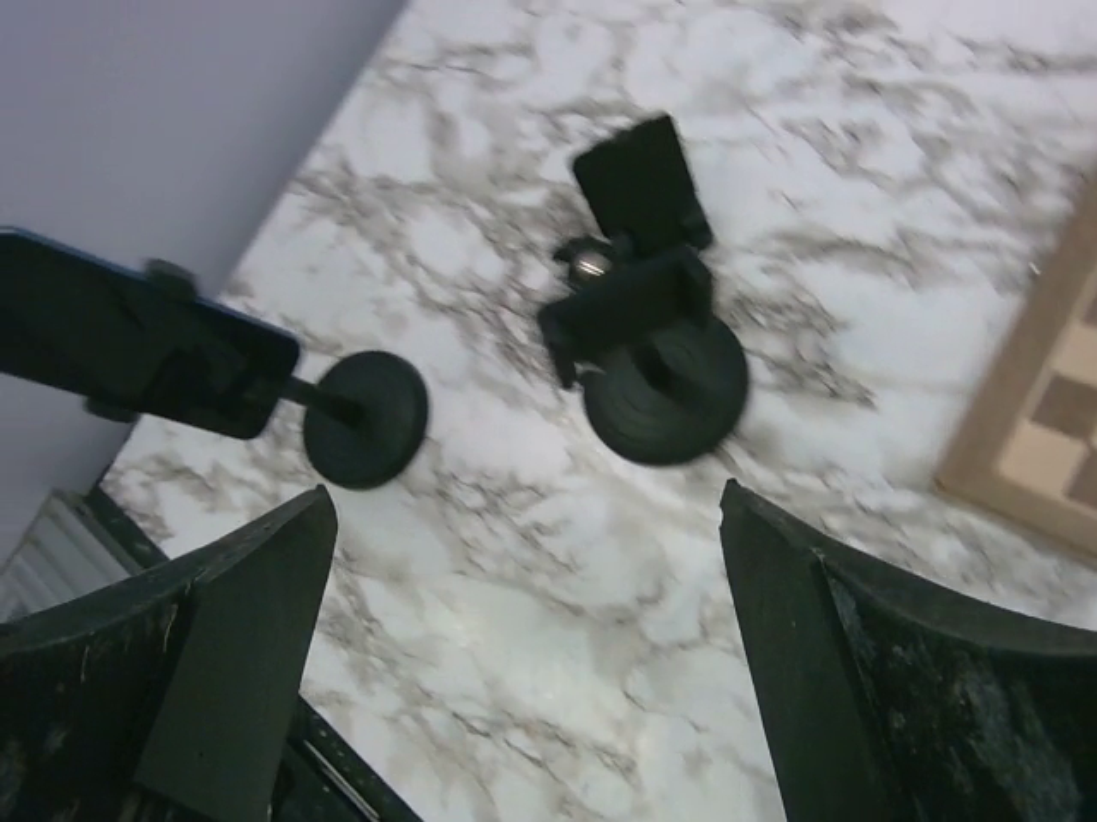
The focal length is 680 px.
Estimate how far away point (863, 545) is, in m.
0.391
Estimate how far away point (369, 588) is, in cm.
49.9
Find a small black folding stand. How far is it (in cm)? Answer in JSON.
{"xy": [635, 333], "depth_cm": 29.0}
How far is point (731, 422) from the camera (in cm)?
42.4
